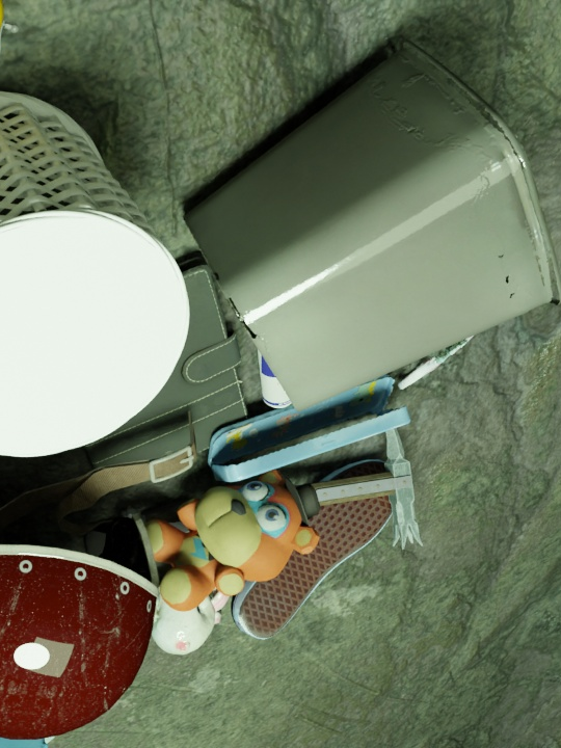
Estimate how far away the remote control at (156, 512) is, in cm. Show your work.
Edge pixels: (83, 539), (177, 514)
Physical span parallel to the image plane ~ 10.0 cm
Apparent span = sqrt((177 - 83)**2 + (539 - 514)**2) = 97 px
Focal length ~ 950 px
Distance from the camera = focal length * physical span / apparent span = 950 * 10.0 / 97 = 97.9 cm
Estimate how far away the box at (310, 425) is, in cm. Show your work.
Edge pixels: (212, 471), (406, 408)
Physical span parallel to the image plane ~ 20.3 cm
Apparent span = sqrt((406 - 212)**2 + (471 - 408)**2) = 204 px
Distance from the camera = focal length * physical span / apparent span = 950 * 20.3 / 204 = 94.5 cm
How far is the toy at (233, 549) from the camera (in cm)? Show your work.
Edge pixels: (160, 598), (316, 531)
Physical span parallel to the image plane ~ 16.1 cm
Apparent span = sqrt((316 - 160)**2 + (598 - 531)**2) = 170 px
Distance from the camera = focal length * physical span / apparent span = 950 * 16.1 / 170 = 90.0 cm
